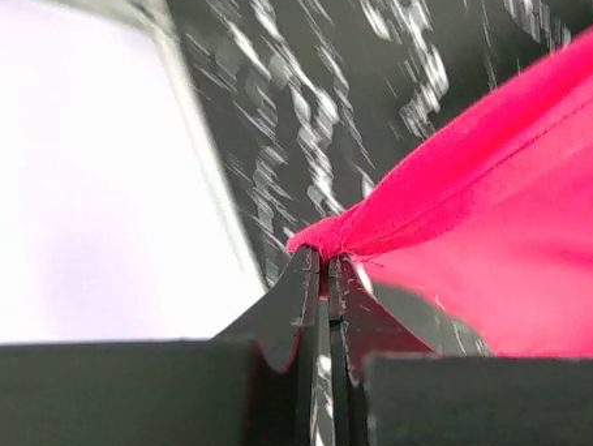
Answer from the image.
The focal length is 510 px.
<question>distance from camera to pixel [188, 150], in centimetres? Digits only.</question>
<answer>56.5</answer>
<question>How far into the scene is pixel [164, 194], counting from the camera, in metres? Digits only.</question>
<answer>0.550</answer>
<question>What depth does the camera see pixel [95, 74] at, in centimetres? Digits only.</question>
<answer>52.5</answer>
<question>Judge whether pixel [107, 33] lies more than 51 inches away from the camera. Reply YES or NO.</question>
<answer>NO.</answer>
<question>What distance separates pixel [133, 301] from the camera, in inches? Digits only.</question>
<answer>18.7</answer>
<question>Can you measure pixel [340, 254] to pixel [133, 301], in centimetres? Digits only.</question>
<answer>37.9</answer>
